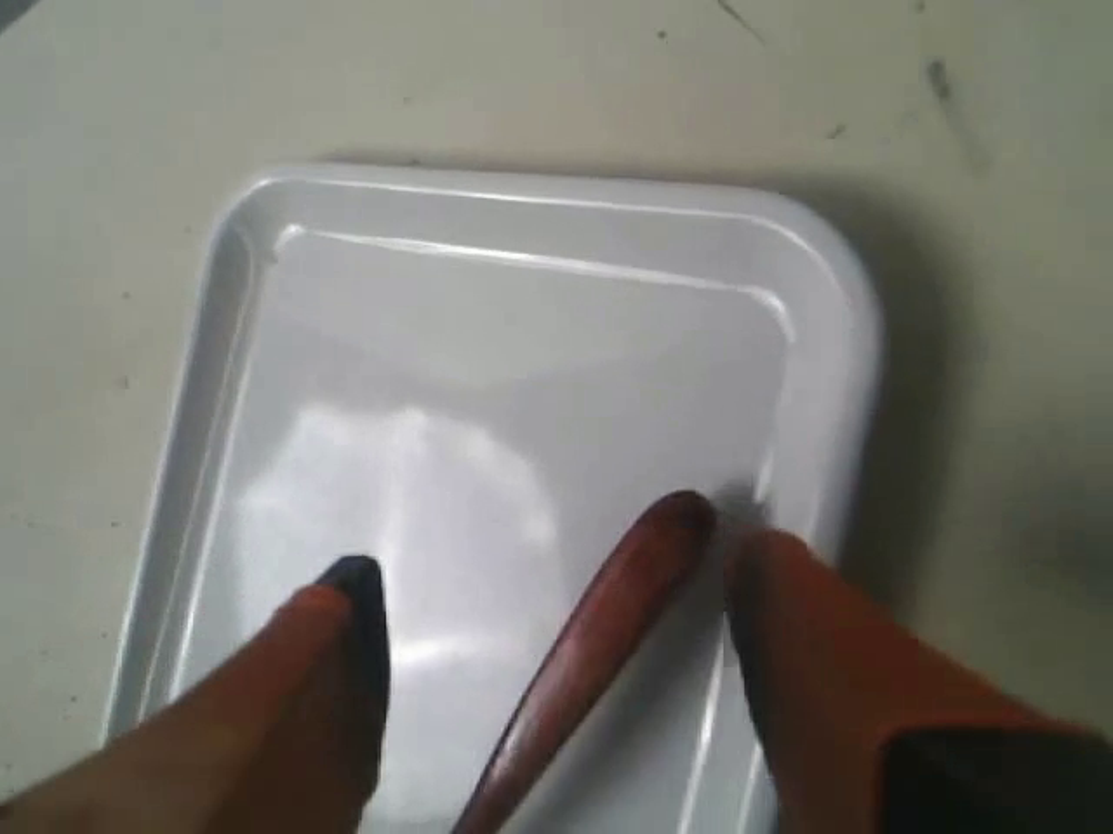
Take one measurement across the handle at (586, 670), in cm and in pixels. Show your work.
True size: about 1.3 cm
Opposite edges: (553, 646), (609, 688)
Size in pixels = sqrt((609 - 553)^2 + (688 - 646)^2) = 70 px
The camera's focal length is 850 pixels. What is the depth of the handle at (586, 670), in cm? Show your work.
Distance = focal length * true size / size in pixels = 850 * 1.3 / 70 = 15.8 cm
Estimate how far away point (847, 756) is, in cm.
7.0
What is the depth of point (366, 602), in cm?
10.1
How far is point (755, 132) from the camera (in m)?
0.165
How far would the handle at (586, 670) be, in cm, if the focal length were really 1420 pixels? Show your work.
Distance = focal length * true size / size in pixels = 1420 * 1.3 / 70 = 26.4 cm
